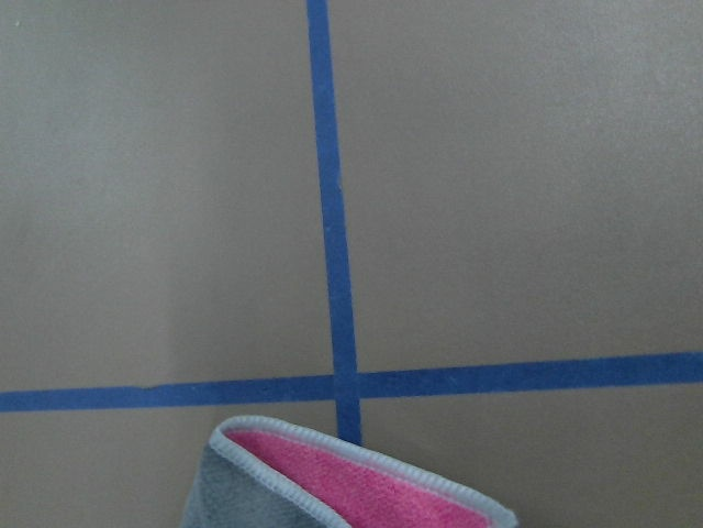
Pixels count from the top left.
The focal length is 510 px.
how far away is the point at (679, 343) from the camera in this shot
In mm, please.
170 millimetres
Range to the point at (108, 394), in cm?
23.8 centimetres
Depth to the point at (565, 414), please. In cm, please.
17.8 centimetres
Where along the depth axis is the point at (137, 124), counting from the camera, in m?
0.258 metres
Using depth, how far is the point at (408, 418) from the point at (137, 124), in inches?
7.7 inches
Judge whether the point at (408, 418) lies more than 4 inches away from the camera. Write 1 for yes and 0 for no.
1
